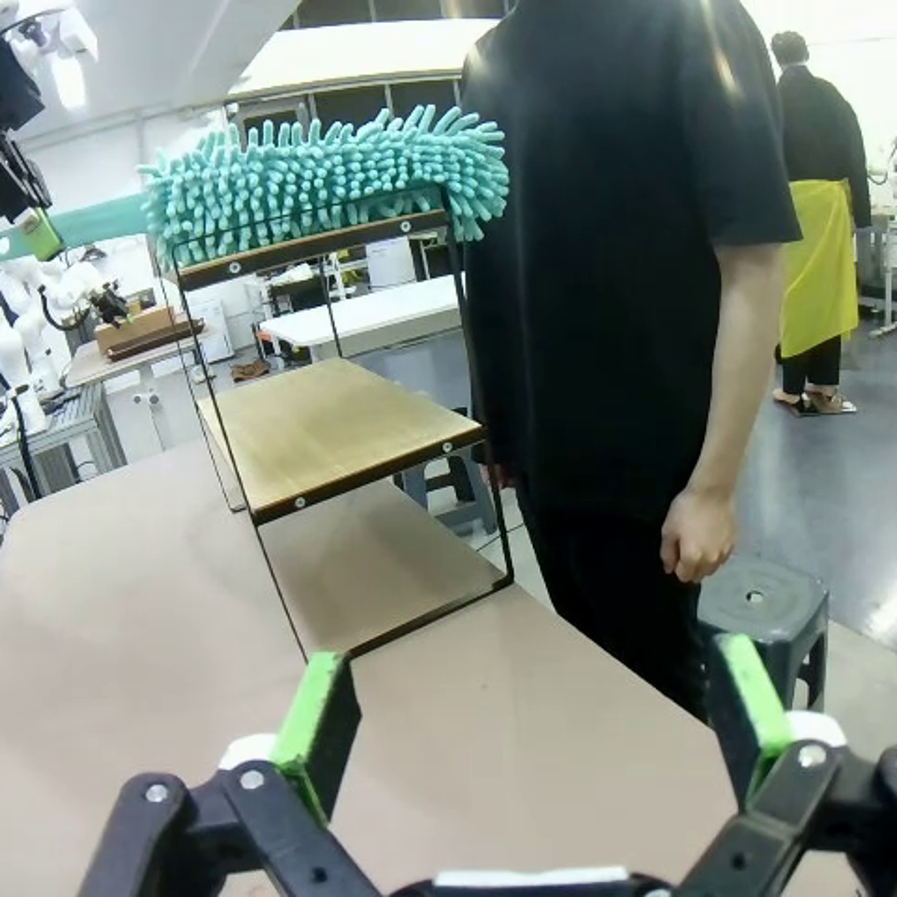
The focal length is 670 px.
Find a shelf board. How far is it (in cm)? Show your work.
Position in the image: (316, 430)
Edges: (236, 460), (421, 395)
Size in pixels = sqrt((421 - 236)^2 + (460 - 395)^2) = 196 px
Real size: about 19.1 cm
Distance from the camera = focal length * real size / size in pixels = 670 * 19.1 / 196 = 65.3 cm
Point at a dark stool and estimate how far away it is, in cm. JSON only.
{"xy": [770, 602], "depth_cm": 116.3}
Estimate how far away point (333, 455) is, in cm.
55.7
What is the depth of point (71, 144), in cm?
444.8
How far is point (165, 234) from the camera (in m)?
0.422
